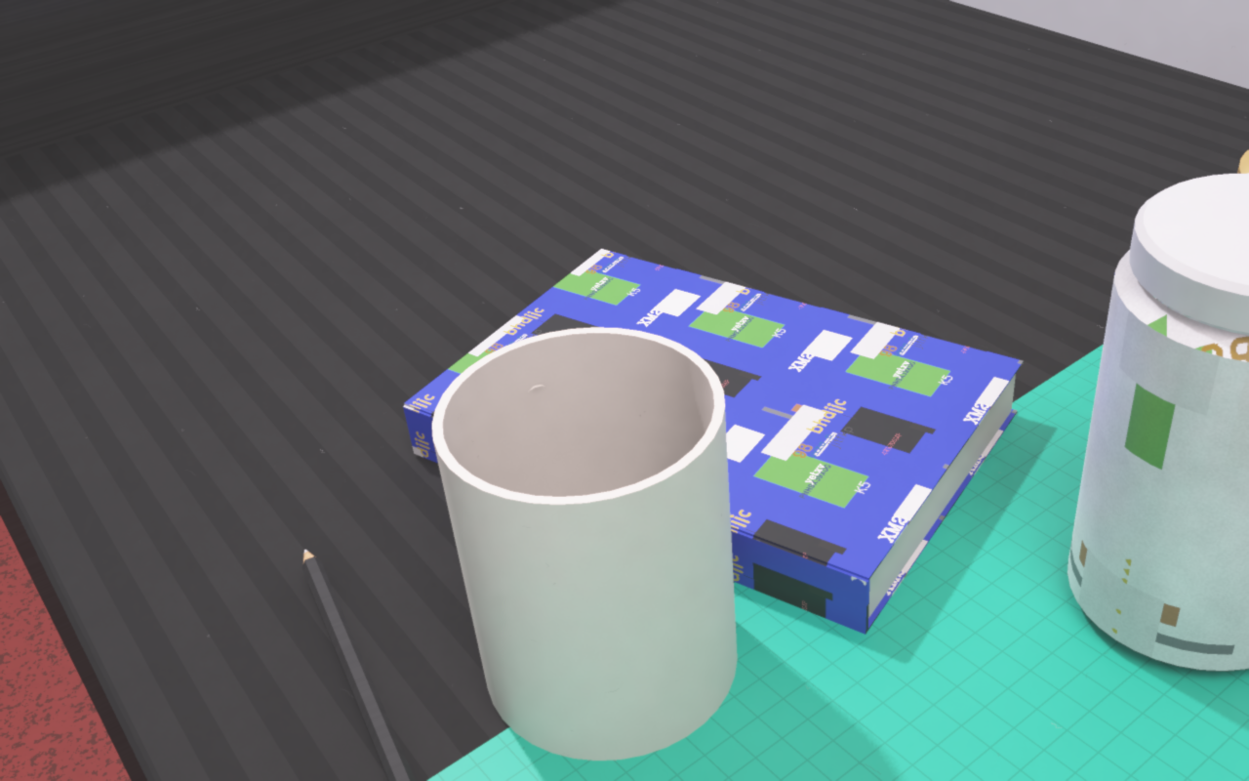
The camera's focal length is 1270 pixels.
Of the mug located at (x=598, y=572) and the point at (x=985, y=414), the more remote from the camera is the point at (x=985, y=414).
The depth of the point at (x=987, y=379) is 0.502 meters.
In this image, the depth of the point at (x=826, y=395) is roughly 0.502 meters.
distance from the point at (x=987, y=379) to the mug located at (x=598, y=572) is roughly 0.219 meters
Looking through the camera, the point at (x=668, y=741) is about 0.401 meters away.
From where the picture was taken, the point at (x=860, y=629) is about 0.433 meters away.
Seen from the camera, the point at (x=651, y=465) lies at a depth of 0.431 meters.
